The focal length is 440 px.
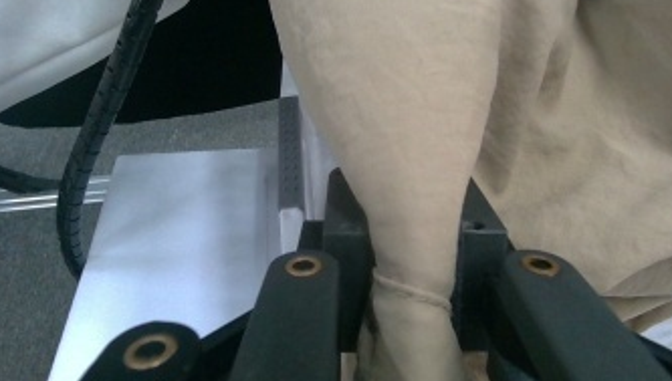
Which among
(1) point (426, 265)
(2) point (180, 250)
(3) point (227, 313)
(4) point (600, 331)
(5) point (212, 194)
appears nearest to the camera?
(4) point (600, 331)

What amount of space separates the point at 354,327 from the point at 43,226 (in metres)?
1.26

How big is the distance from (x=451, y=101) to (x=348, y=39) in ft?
0.08

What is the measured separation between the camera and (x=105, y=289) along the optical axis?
0.828 ft

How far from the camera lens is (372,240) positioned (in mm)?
82

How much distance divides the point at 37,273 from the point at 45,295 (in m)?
0.07

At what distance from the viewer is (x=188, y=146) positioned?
1228mm

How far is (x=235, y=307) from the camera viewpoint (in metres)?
0.24

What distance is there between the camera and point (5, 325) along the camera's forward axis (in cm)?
95.1

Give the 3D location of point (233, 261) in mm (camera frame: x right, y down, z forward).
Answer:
(-60, 41, 262)

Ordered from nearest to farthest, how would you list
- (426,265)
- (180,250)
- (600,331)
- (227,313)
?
1. (600,331)
2. (426,265)
3. (227,313)
4. (180,250)

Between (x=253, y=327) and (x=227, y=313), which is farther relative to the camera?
(x=227, y=313)

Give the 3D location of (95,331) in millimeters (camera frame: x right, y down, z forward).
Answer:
(-125, 74, 236)

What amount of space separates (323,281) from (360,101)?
3.4cm

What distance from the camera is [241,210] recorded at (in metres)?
0.28

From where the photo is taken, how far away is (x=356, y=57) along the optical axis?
83 mm

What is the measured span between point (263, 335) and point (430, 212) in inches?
1.44

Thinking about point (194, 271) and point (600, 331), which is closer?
point (600, 331)

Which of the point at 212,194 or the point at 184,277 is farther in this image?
the point at 212,194

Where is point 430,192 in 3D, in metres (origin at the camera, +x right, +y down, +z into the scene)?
(0.017, 0.000, 0.080)

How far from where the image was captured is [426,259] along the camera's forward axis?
7.8 cm

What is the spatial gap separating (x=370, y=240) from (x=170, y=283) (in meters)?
0.20

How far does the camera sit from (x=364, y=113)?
0.08 meters
